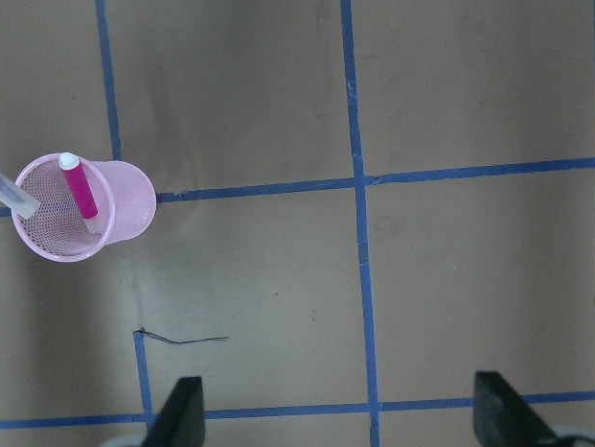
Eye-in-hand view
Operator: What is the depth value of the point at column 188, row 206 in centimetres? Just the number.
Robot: 46.4
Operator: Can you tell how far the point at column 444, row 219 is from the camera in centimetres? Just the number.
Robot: 44.7
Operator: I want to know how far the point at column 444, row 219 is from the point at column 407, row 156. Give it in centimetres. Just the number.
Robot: 7.3
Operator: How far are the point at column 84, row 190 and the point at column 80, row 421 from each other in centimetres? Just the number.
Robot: 28.1
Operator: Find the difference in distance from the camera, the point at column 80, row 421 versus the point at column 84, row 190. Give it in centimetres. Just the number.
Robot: 11.2
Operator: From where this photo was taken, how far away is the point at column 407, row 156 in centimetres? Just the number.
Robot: 44.3
